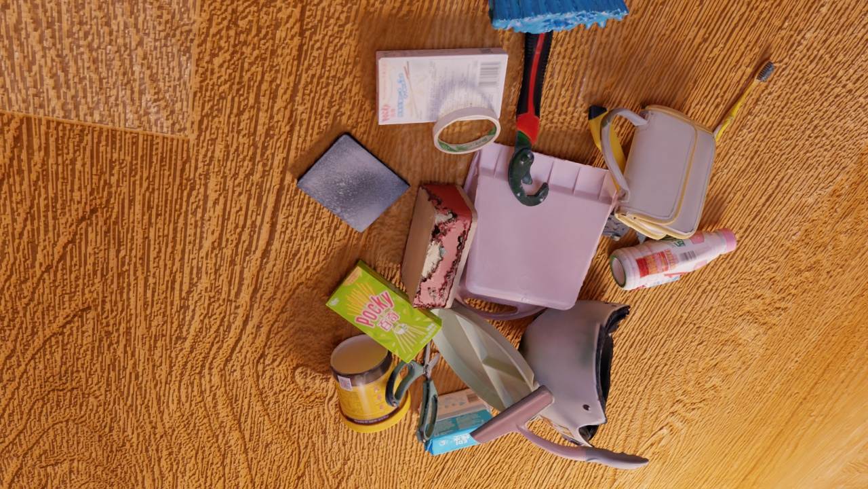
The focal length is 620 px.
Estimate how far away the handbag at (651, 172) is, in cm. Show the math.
Opposite edges: (655, 104), (655, 239)
Physical span across the line of sight: about 18.0 cm
Span in the image = 239 - 104 = 135 px
Distance from the camera = focal length * physical span / span in the image = 620 * 18.0 / 135 = 82.7 cm
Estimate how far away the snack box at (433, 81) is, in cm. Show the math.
Opposite edges: (377, 87), (504, 83)
Physical span across the line of sight: about 15.4 cm
Span in the image = sqrt((504 - 377)^2 + (87 - 83)^2) = 127 px
Distance from the camera = focal length * physical span / span in the image = 620 * 15.4 / 127 = 75.2 cm
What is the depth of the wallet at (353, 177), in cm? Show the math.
Opposite edges: (319, 157), (384, 211)
Physical span across the line of sight: about 11.1 cm
Span in the image = sqrt((384 - 319)^2 + (211 - 157)^2) = 85 px
Distance from the camera = focal length * physical span / span in the image = 620 * 11.1 / 85 = 81.0 cm
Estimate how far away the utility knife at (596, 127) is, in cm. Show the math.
Opposite edges: (591, 105), (623, 235)
Physical span across the line of sight: about 18.3 cm
Span in the image = sqrt((623 - 591)^2 + (235 - 105)^2) = 134 px
Distance from the camera = focal length * physical span / span in the image = 620 * 18.3 / 134 = 84.7 cm
